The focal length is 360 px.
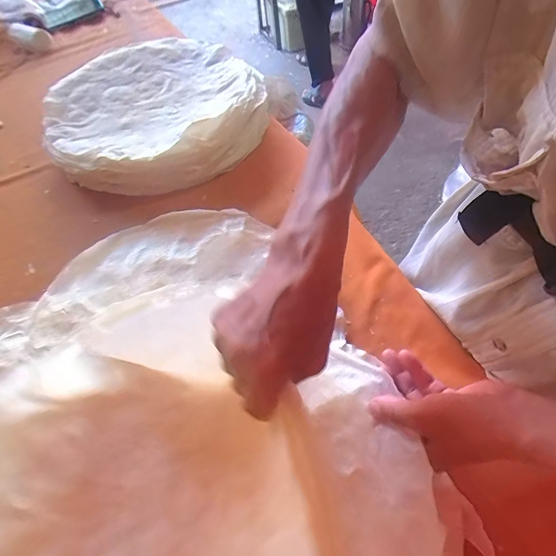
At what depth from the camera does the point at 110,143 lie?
1.892 ft

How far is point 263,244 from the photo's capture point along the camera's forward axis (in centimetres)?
48.7

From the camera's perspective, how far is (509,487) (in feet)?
1.070

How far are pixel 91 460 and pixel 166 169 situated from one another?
39.7cm

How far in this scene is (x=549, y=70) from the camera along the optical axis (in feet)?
0.698

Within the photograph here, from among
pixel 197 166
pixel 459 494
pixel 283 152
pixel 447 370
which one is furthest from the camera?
pixel 283 152

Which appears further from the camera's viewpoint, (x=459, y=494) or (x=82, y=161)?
(x=82, y=161)

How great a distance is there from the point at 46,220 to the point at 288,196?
1.273ft

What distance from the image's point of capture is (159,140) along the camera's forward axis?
1.844 feet

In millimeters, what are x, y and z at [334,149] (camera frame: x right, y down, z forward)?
(46, -103, 287)

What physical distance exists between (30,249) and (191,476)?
0.442 metres

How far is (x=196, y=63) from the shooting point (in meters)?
0.715

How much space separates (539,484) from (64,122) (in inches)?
32.51

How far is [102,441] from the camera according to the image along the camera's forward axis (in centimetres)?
34.3

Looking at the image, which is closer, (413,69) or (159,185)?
(413,69)

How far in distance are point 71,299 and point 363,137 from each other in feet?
1.302

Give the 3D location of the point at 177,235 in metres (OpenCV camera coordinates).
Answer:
(-0.144, -0.062, 0.514)

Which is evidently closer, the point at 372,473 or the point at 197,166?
the point at 372,473

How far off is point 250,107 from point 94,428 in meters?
0.505

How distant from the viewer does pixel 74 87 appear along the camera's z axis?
667 millimetres

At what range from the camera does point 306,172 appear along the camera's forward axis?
0.296 meters

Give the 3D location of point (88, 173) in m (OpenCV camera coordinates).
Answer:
(-0.295, -0.162, 0.556)

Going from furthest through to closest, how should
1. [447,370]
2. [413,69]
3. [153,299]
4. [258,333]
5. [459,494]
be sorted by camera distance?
[153,299]
[447,370]
[459,494]
[413,69]
[258,333]
